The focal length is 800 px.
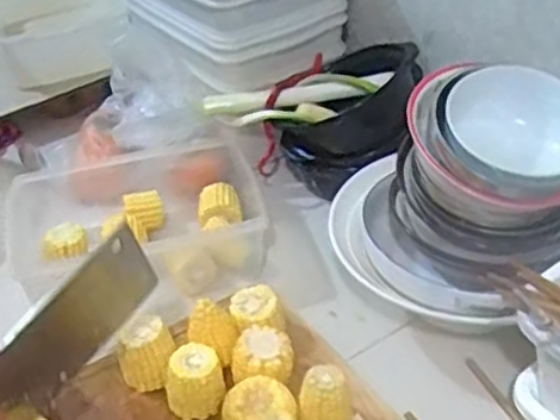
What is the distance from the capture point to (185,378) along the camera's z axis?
2.462ft

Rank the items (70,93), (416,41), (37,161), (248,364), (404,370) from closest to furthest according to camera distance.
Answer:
(248,364) → (404,370) → (416,41) → (37,161) → (70,93)

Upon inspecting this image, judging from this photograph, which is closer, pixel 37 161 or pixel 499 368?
pixel 499 368

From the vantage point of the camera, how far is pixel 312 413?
0.72 m

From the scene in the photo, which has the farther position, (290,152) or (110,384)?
(290,152)

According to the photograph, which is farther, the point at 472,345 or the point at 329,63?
the point at 329,63

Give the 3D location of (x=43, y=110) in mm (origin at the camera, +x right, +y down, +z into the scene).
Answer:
(-384, -162, 1286)

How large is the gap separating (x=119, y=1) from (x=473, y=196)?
69.1 cm

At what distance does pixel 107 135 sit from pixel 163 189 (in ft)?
0.37

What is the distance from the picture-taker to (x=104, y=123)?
45.18 inches

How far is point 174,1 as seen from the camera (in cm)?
107.5

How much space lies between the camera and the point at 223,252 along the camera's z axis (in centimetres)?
95.4

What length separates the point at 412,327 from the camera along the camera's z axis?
867 mm

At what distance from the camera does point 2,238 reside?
1.08m

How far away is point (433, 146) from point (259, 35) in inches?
13.77

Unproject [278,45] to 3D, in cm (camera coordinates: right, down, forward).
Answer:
(-0.2, -21.8, 105.3)

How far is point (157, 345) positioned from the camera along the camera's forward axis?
78.7 centimetres

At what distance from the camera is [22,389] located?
2.186ft

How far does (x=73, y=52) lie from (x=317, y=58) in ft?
1.35

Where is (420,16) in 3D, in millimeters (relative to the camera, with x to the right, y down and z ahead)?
(178, -246, 1007)

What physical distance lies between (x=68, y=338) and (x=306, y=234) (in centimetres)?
40.2

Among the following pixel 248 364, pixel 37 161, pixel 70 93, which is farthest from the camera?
pixel 70 93

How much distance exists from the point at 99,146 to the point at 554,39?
610mm
